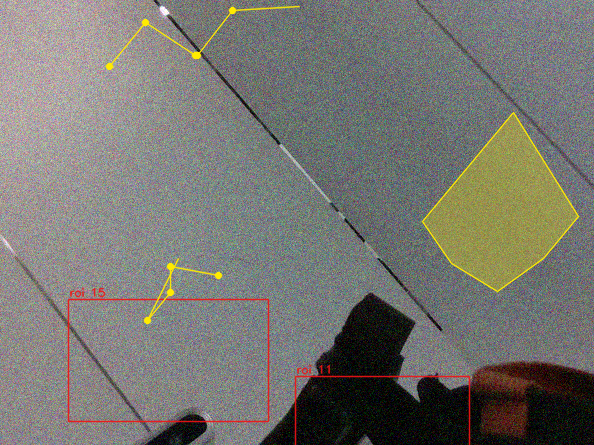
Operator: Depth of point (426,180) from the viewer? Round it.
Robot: 68 centimeters
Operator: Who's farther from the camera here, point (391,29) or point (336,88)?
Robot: point (336,88)
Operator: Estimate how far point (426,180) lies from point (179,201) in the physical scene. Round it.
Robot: 36 centimeters
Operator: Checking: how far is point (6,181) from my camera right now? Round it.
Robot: 79 centimeters
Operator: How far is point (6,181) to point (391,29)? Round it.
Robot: 56 centimeters
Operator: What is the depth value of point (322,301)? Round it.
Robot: 81 centimeters
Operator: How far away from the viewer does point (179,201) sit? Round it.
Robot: 81 centimeters
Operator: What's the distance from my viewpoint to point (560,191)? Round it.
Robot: 55 centimeters
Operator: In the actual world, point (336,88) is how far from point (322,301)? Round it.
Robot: 30 centimeters
